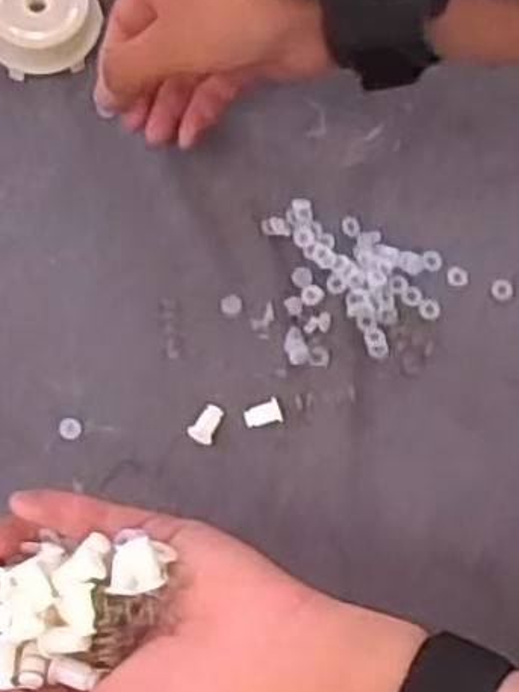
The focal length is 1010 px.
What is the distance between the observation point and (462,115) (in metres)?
0.51

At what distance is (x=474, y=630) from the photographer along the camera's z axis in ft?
1.37

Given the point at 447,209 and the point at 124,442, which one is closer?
the point at 124,442

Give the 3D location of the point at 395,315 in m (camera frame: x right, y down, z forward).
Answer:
(0.060, -0.013, 0.461)

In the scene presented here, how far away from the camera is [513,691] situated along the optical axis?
276mm

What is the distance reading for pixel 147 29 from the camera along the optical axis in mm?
419

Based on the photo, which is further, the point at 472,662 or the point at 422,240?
the point at 422,240

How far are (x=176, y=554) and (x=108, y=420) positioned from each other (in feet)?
0.42

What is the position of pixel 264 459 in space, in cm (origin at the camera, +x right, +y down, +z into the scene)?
(0.2, 4.9, 43.6)

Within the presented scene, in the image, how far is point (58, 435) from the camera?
1.412 feet

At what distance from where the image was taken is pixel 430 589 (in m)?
0.42

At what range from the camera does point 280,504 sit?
0.43m

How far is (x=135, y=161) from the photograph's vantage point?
474 millimetres

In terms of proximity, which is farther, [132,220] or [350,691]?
[132,220]

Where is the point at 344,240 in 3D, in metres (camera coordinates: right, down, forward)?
(0.038, -0.048, 0.470)

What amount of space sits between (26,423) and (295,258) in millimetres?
144

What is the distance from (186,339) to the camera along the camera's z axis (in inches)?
17.72

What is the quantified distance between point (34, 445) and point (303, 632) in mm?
179

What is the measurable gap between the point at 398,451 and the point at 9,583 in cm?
19.6

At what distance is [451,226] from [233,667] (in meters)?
0.26

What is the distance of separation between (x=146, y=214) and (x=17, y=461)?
0.13m

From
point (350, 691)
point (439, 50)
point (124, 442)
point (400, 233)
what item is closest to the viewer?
point (350, 691)

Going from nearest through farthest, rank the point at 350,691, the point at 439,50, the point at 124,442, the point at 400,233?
the point at 350,691, the point at 439,50, the point at 124,442, the point at 400,233
